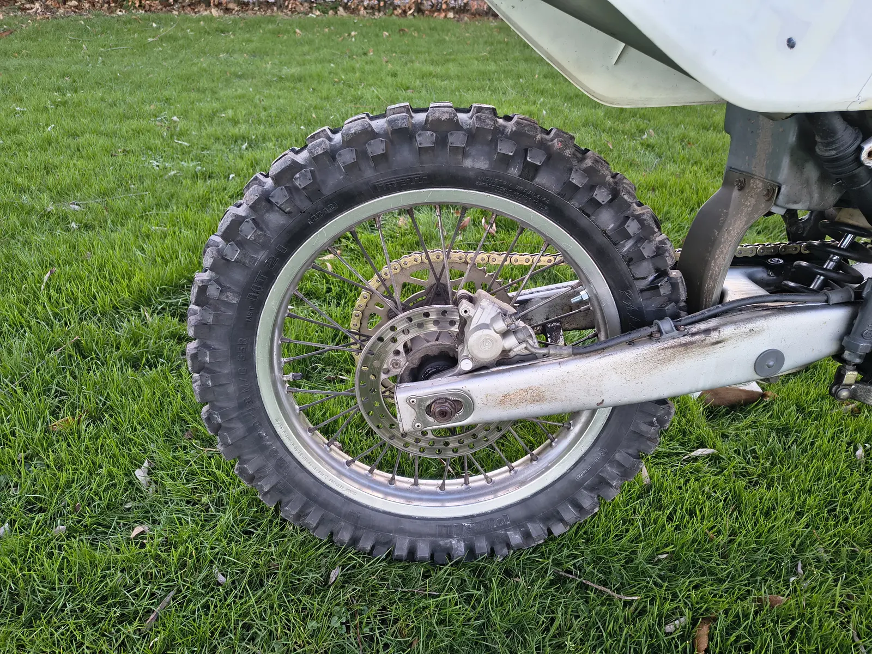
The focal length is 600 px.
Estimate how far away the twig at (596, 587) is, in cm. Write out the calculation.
Endpoints: (552, 570), (639, 599)
True size ≈ 13.6 cm
Size in pixels = sqrt((639 - 552)^2 + (599 - 570)^2) = 92 px
Depth = focal length * true size / size in pixels = 600 * 13.6 / 92 = 88.7 cm
